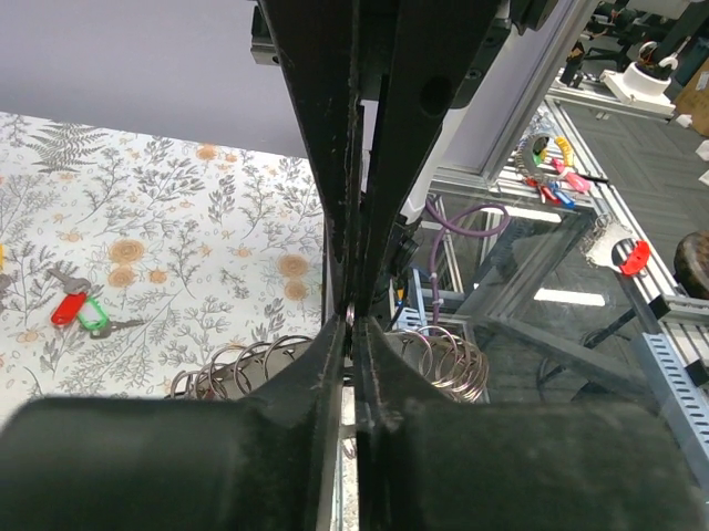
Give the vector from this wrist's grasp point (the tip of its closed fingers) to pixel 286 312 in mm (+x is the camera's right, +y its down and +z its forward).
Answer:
(-81, 31, 367)

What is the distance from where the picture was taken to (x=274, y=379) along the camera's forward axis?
8.8 centimetres

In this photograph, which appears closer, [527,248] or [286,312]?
[286,312]

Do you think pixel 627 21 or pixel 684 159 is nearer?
pixel 627 21

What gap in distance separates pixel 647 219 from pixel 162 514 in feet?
9.396

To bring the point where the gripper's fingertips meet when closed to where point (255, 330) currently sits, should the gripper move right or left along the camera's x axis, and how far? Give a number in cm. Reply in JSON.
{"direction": "left", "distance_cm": 11.2}

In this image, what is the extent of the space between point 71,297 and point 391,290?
1.207 ft

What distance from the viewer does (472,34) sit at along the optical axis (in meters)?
0.086

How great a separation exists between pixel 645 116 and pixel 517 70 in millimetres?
746

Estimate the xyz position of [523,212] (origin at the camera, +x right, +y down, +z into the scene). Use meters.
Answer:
(0.294, -0.103, 0.759)

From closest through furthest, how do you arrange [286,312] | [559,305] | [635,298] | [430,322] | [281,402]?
[281,402] → [286,312] → [430,322] → [559,305] → [635,298]

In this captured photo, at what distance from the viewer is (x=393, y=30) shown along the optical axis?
3.51 inches

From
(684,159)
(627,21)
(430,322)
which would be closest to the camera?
(430,322)

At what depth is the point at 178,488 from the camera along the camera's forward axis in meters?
0.030

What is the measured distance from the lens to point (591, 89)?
45.46 inches

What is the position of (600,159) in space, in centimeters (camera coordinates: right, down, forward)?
(155.2, -71.0, 271.9)

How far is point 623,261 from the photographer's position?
0.718 metres

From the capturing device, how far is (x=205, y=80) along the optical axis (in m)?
0.661

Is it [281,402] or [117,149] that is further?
[117,149]

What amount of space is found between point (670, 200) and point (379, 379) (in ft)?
10.315

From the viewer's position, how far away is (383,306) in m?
0.540

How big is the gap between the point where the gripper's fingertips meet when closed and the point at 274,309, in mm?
379

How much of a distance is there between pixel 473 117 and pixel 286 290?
0.441 m

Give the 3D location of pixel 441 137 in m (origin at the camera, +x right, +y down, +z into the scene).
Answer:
(0.078, -0.123, 0.397)

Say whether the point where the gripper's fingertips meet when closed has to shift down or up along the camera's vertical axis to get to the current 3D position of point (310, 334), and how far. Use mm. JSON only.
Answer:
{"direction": "down", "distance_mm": 56}

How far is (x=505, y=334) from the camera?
1.869 ft

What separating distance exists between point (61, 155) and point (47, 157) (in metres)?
0.018
